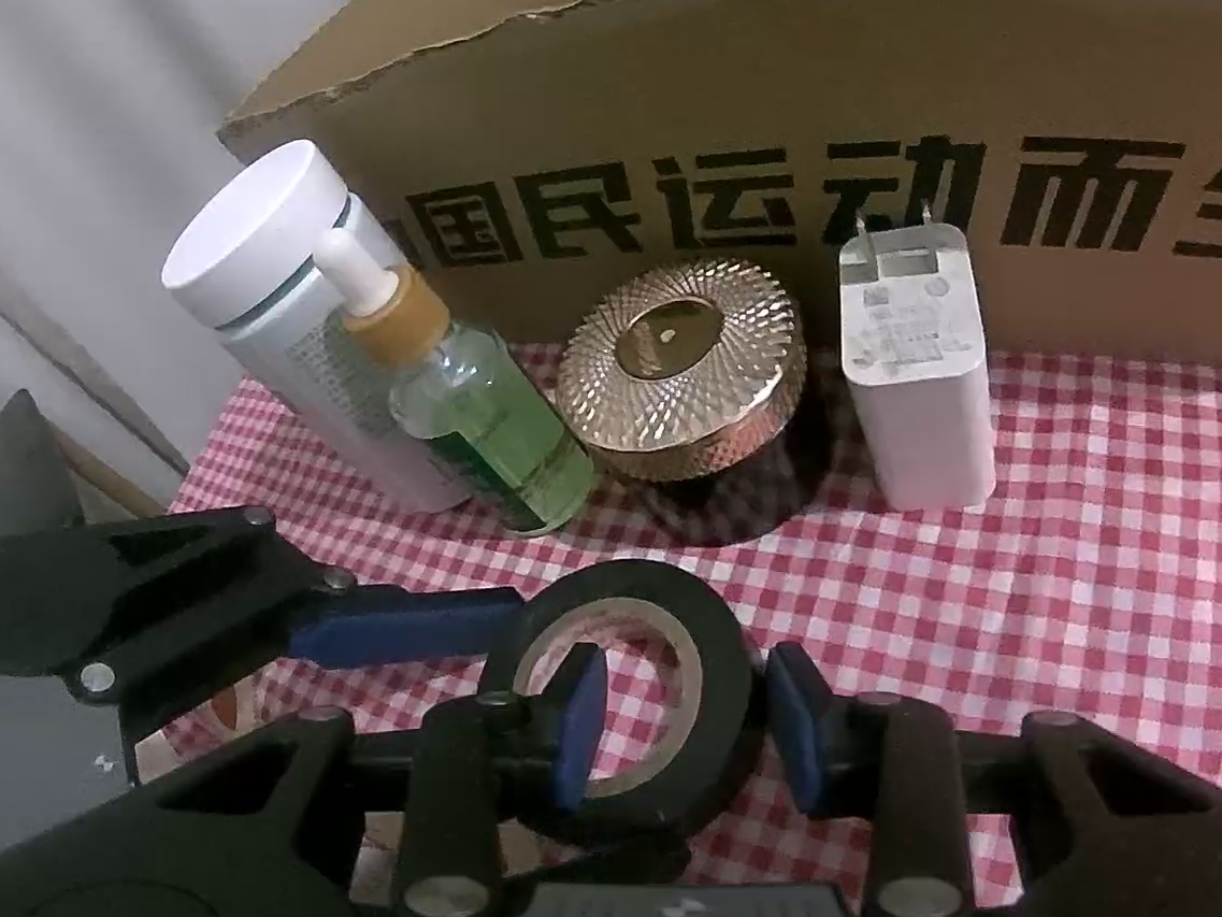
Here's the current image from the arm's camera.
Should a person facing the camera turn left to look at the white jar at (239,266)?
no
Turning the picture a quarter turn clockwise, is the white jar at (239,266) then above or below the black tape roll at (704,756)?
above
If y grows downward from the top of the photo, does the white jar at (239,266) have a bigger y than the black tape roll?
no
